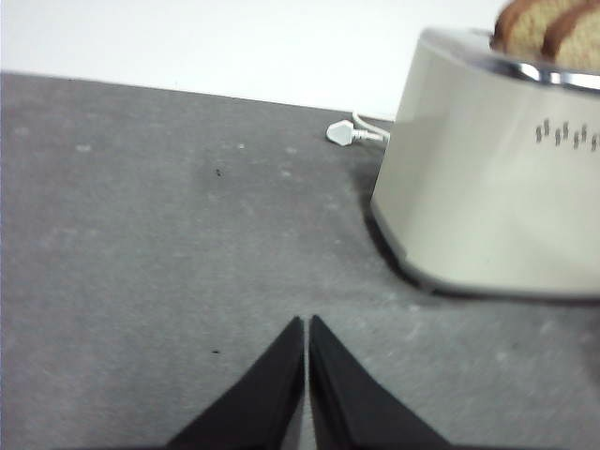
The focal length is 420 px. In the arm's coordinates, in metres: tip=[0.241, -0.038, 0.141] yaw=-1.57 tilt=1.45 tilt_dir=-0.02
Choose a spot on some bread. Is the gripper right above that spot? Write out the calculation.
Bread: pixel (574, 37)
Spot straight below the gripper: below the picture
Error right in the picture ≈ 0.165 m
Error up in the picture ≈ 0.220 m
Picture right, in the arm's axes = (cos(yaw), sin(yaw)) = (cos(-1.57), sin(-1.57)) = (0.001, -1.000)
Picture up, in the arm's axes = (-sin(yaw), cos(yaw)) = (1.000, 0.001)
Move = error right × picture right + error up × picture up = 0.165 × (0.001, -1.000) + 0.220 × (1.000, 0.001) = (0.220, -0.165) m
Goal = tip + move = (0.241, -0.038) + (0.220, -0.165) = (0.461, -0.203) m
Length of the move = √(0.220² + (-0.165)²) = 0.275 m
Lined up (within 0.02 m)? 0.275 ≥ 0.02, so no
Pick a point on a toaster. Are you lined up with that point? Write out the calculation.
Toaster: pixel (492, 179)
Spot straight below the gripper: below the picture
Error right in the picture ≈ 0.125 m
Error up in the picture ≈ 0.174 m
Picture right, in the arm's axes = (cos(yaw), sin(yaw)) = (cos(-1.57), sin(-1.57)) = (0.001, -1.000)
Picture up, in the arm's axes = (-sin(yaw), cos(yaw)) = (1.000, 0.001)
Move = error right × picture right + error up × picture up = 0.125 × (0.001, -1.000) + 0.174 × (1.000, 0.001) = (0.174, -0.125) m
Goal = tip + move = (0.241, -0.038) + (0.174, -0.125) = (0.415, -0.163) m
Length of the move = √(0.174² + (-0.125)²) = 0.214 m
Lined up (within 0.02 m)? 0.214 ≥ 0.02, so no
